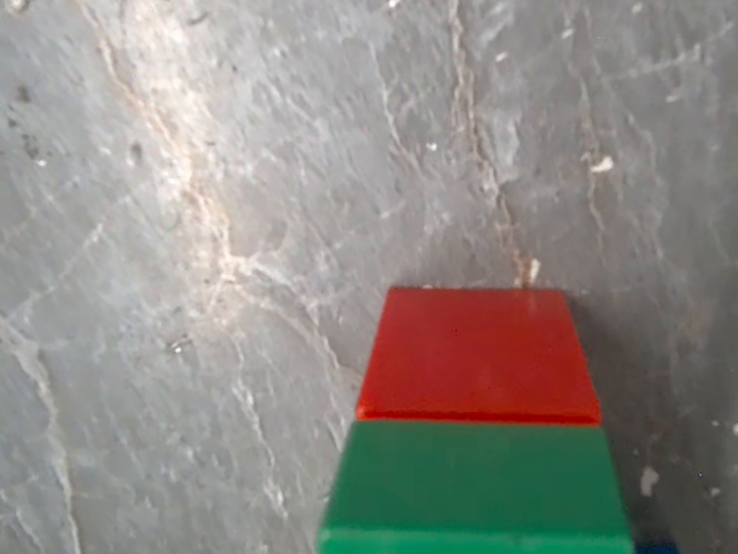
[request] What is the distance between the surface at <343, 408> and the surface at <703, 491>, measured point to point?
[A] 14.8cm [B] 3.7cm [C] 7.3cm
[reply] C
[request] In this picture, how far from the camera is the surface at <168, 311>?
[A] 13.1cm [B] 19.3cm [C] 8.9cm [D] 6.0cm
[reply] A
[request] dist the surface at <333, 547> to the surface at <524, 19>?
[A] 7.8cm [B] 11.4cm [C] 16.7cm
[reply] A
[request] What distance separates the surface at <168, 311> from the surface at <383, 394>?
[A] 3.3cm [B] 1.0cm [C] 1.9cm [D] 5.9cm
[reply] D
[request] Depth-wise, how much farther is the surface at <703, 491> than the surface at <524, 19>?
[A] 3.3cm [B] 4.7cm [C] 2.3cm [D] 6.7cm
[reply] C
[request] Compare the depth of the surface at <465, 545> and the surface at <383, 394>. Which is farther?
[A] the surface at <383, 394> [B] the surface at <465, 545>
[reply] A
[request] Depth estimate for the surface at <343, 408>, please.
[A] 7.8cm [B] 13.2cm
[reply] B
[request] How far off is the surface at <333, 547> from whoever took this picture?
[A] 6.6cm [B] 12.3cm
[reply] A
